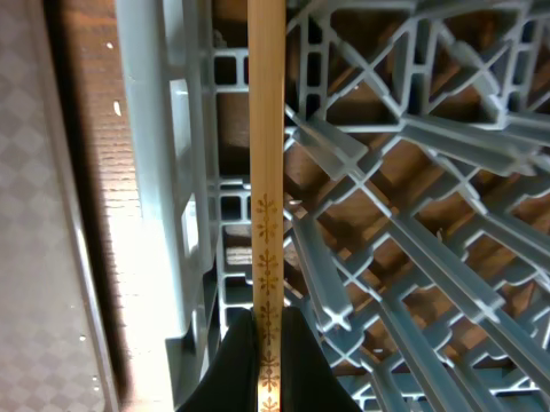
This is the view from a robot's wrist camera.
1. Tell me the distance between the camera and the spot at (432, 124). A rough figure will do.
0.16 m.
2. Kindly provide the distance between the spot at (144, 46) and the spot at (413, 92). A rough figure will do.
0.14 m.
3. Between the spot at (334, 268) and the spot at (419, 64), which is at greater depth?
The spot at (419, 64).
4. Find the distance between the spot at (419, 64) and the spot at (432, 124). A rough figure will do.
0.04 m.
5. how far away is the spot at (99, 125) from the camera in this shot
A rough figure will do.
0.19 m.
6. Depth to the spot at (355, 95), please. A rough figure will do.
0.19 m.
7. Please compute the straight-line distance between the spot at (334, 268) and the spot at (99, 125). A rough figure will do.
0.14 m.
